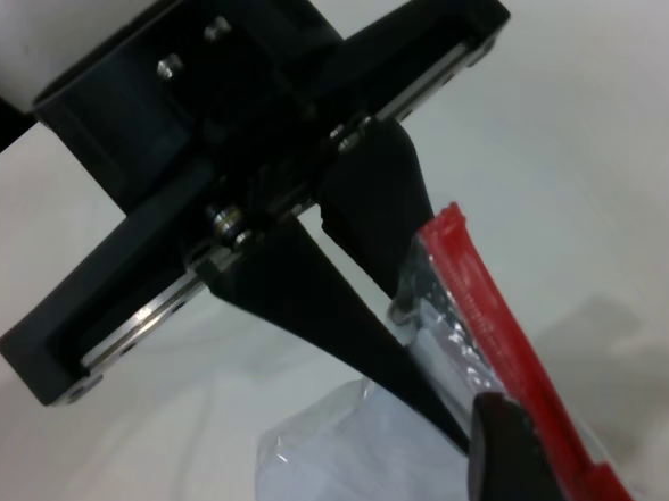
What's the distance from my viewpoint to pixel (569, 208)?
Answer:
Approx. 35.3 centimetres.
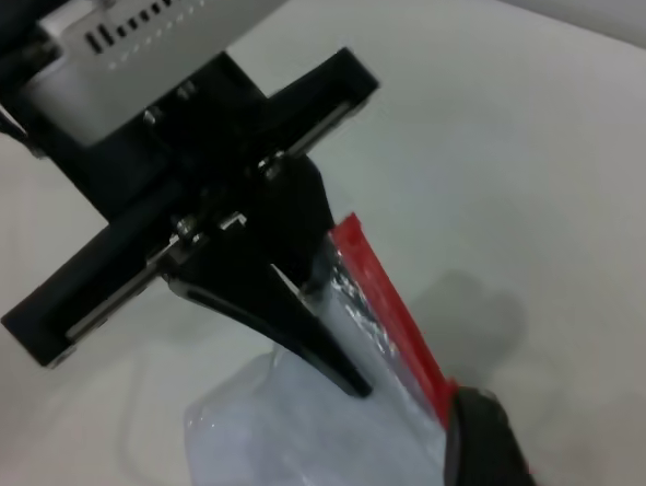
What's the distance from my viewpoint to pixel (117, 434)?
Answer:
Approx. 40.1 centimetres.
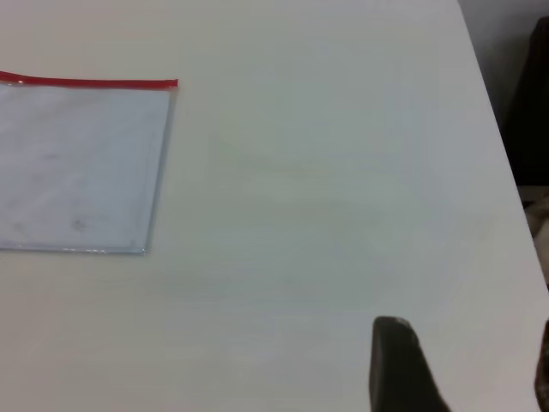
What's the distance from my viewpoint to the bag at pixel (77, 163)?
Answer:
Approx. 57.2 centimetres.
